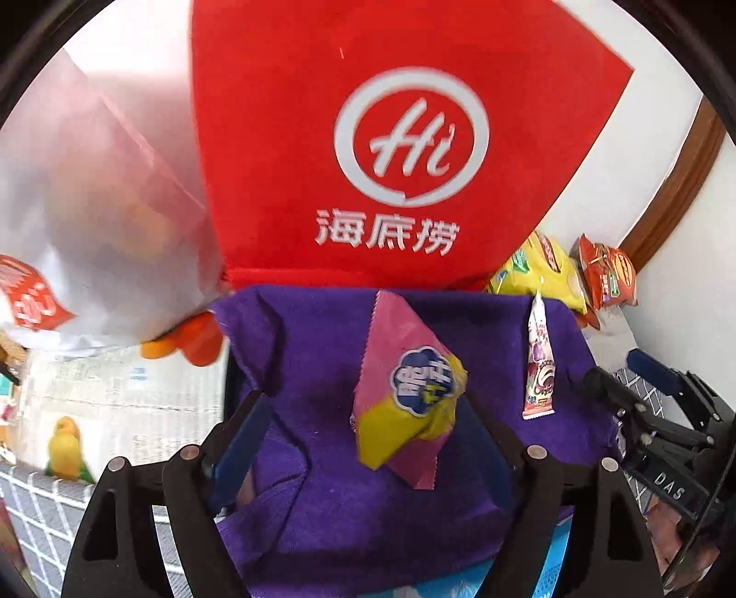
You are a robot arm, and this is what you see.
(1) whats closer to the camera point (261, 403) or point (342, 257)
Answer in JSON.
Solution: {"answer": "point (261, 403)"}
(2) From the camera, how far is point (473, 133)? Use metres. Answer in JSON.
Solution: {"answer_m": 0.115}
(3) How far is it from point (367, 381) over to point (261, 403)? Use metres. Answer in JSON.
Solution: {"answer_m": 0.059}
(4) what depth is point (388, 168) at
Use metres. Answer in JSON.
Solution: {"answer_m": 0.135}
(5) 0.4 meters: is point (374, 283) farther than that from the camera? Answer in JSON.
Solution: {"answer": false}
